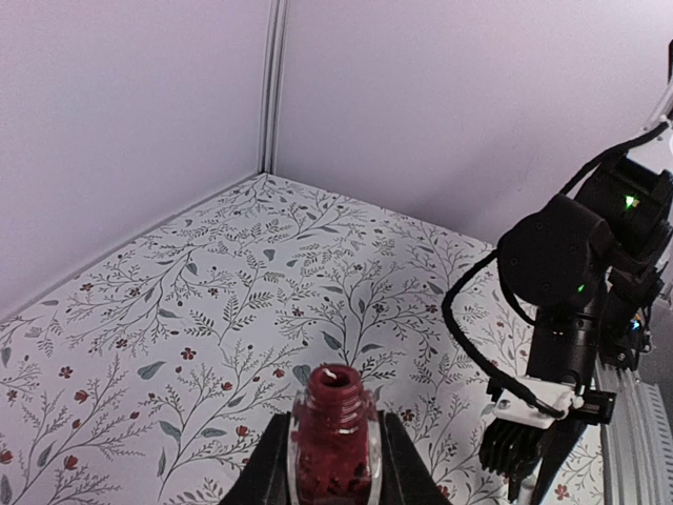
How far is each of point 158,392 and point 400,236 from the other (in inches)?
18.54

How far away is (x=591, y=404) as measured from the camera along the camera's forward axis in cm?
18.6

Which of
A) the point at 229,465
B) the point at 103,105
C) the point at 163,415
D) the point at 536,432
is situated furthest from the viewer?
the point at 103,105

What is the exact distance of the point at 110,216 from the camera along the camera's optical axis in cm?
48.1

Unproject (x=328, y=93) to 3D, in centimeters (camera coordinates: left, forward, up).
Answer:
(1.0, 72.1, 33.1)

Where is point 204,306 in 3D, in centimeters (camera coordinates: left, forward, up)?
(15.8, 41.8, -7.2)

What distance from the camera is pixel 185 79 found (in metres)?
0.53

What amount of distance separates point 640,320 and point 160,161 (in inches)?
33.44

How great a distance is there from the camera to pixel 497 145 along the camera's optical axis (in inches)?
24.33

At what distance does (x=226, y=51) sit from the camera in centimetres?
59.4

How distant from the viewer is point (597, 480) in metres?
0.25

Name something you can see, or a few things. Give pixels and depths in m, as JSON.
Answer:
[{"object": "dark-red bottle", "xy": [335, 441], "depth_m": 0.071}]

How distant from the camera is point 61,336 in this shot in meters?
0.33

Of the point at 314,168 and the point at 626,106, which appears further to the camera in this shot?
the point at 314,168

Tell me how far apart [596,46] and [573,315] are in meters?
0.56

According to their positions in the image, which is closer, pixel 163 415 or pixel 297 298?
pixel 163 415

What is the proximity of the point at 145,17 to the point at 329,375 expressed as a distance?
56.2 centimetres

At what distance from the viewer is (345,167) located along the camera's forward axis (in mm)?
780
